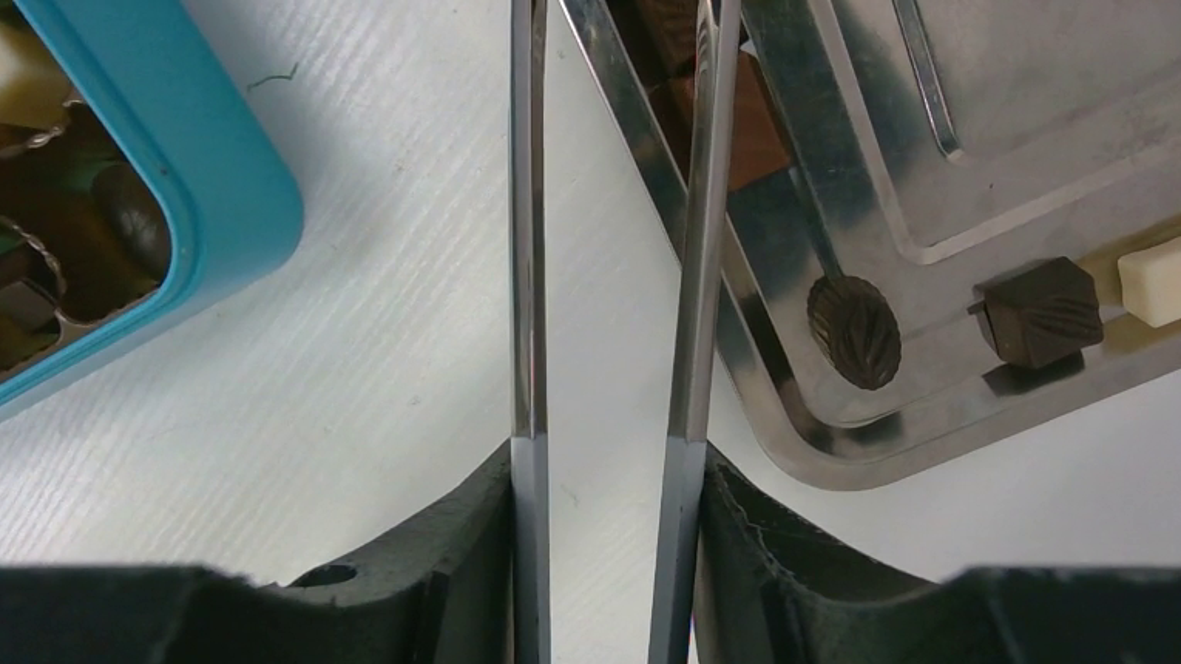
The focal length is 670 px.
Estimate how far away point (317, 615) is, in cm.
4.3
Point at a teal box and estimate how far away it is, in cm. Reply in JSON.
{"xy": [128, 47], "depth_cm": 15.1}
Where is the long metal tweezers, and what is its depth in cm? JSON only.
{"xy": [706, 238], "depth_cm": 11.5}
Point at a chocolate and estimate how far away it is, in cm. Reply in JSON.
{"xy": [1042, 304], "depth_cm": 19.8}
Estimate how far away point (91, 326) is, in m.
0.17
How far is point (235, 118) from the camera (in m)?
0.18
